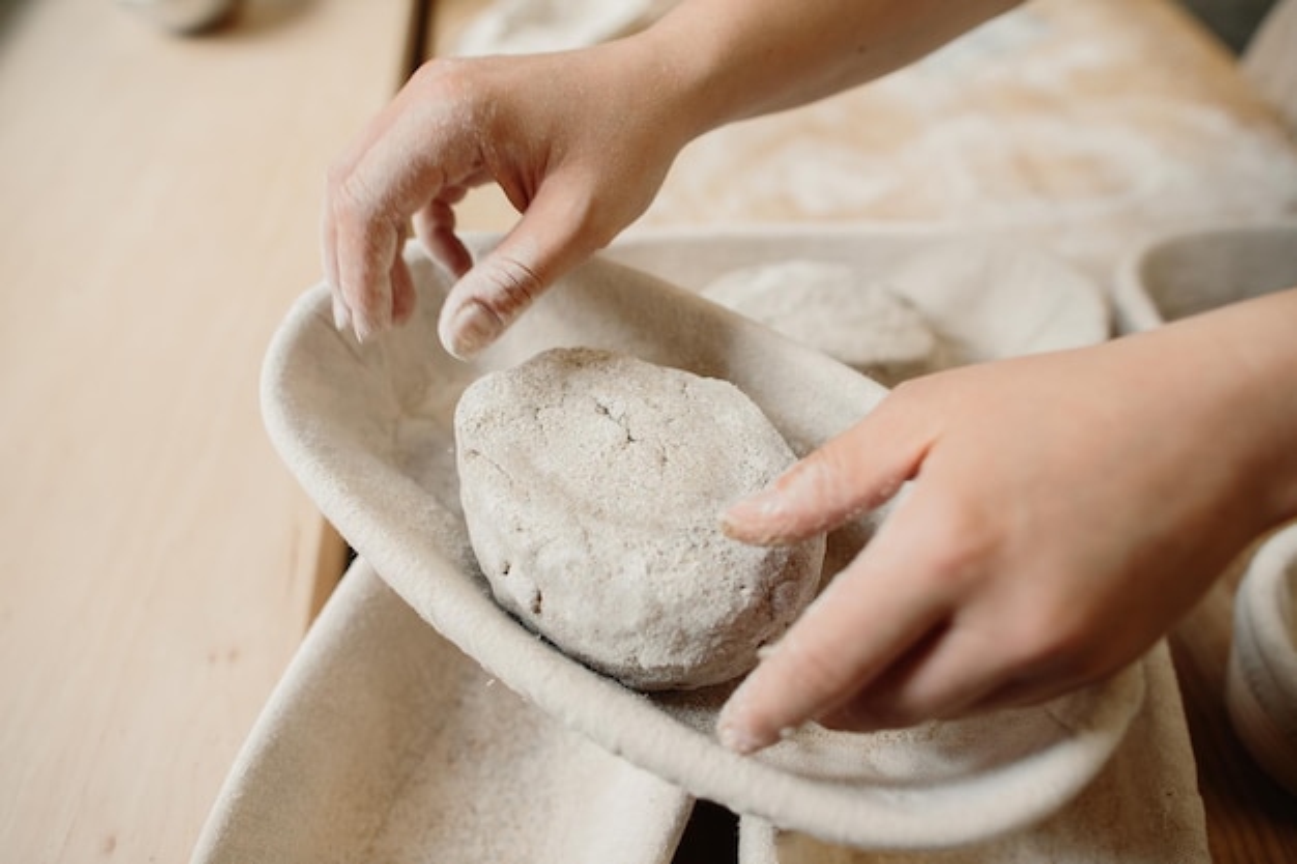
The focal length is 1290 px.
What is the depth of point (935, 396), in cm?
40.6
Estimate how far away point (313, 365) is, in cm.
50.2
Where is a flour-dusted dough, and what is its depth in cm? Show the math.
Position in the image: (626, 514)
Endpoints: (481, 378), (763, 643)
Size in pixels = sqrt((763 - 481)^2 + (643 - 378)^2) = 387 px
True size ≈ 13.5 cm
Distance from the camera = focal length * true size / size in pixels = 1290 * 13.5 / 387 = 45.0 cm
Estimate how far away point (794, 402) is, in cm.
52.4
